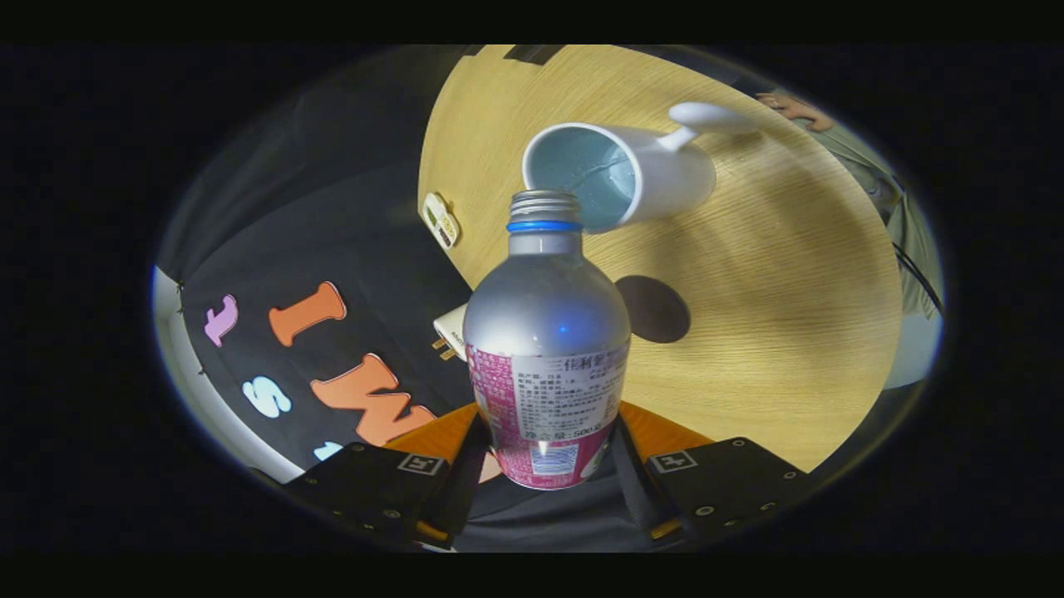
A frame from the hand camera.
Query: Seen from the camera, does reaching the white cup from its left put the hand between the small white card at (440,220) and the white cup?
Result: yes
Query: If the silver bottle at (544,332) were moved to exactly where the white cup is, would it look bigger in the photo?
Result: no
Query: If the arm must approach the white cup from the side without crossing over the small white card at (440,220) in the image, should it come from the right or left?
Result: right
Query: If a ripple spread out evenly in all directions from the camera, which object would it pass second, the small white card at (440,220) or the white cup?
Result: the small white card
